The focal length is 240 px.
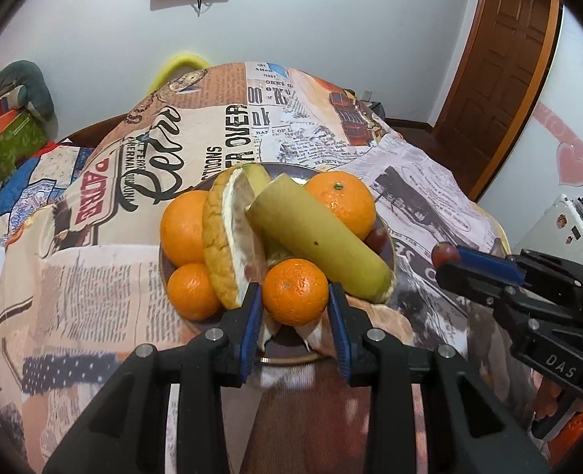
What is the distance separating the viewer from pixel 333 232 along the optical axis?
142 mm

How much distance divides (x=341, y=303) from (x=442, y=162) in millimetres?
2085

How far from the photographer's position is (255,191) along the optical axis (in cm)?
19.1

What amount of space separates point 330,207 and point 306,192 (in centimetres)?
3.4

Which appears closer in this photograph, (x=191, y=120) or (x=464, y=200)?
(x=464, y=200)

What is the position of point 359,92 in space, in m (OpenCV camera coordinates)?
(0.499, -1.065, 1.479)

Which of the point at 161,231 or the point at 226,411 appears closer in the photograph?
the point at 226,411

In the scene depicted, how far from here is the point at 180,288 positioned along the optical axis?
0.416 ft

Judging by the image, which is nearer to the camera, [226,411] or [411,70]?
[226,411]

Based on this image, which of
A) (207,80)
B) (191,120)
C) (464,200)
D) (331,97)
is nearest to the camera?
(464,200)

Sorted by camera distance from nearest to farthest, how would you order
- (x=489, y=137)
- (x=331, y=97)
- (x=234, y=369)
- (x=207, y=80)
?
(x=234, y=369)
(x=207, y=80)
(x=331, y=97)
(x=489, y=137)

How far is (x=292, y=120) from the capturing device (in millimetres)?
407

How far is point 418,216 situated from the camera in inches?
9.68

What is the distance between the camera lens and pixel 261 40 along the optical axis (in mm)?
994

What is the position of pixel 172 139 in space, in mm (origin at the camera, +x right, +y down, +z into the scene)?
(-199, -161, 337)

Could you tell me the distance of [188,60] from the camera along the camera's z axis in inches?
36.48

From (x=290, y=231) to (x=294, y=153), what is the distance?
0.23 metres

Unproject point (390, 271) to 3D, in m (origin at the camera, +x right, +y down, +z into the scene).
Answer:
(0.072, 0.025, 0.161)

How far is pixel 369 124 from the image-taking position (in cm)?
41.0

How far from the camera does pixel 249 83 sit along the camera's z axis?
17.23 inches

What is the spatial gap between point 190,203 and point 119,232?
9.6 cm

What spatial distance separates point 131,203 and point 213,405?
0.23m

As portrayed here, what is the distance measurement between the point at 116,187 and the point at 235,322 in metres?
0.25
